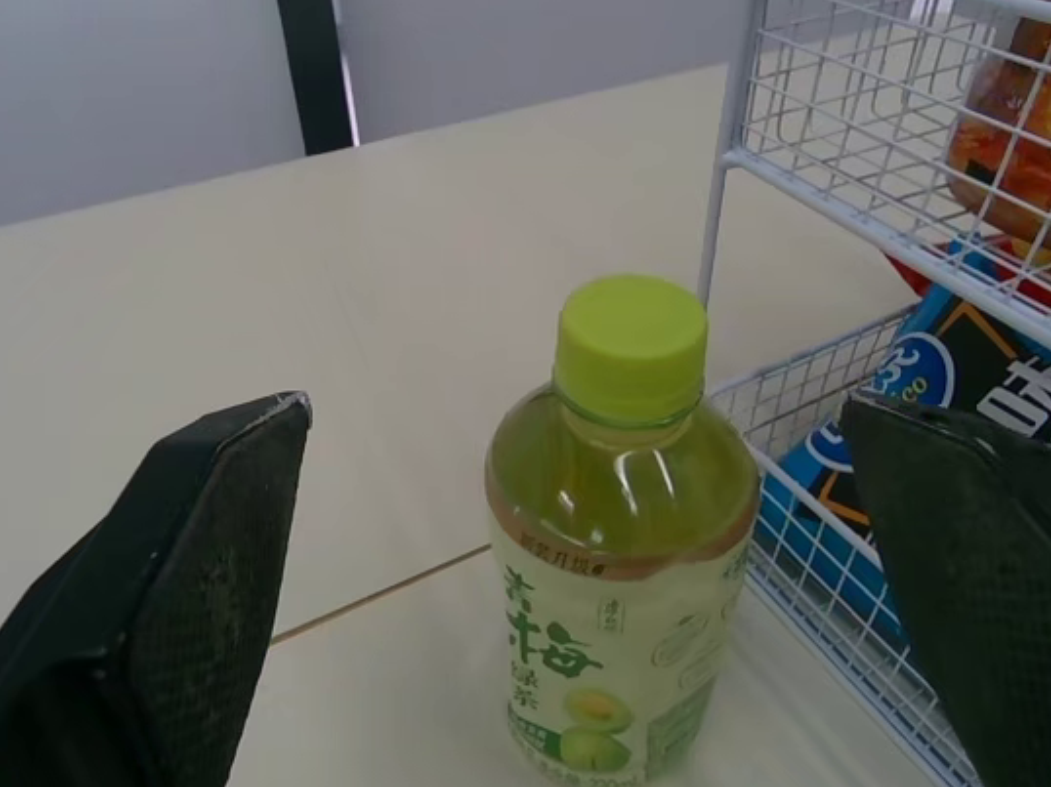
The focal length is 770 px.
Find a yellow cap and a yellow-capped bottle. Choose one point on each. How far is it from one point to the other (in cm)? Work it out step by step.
Yellow cap: pixel (631, 350), depth ≈ 14.3 cm
Yellow-capped bottle: pixel (622, 487), depth ≈ 15.8 cm
Offset in the image plane ≈ 2.8 cm
Depth offset = 15.8 - 14.3 = 1.5 cm
Total distance = √(offset in the image plane² + depth offset²) = √(2.8² + 1.5²) = 3.2 cm
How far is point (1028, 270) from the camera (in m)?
0.157
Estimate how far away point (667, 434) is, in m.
0.156
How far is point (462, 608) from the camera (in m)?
0.280
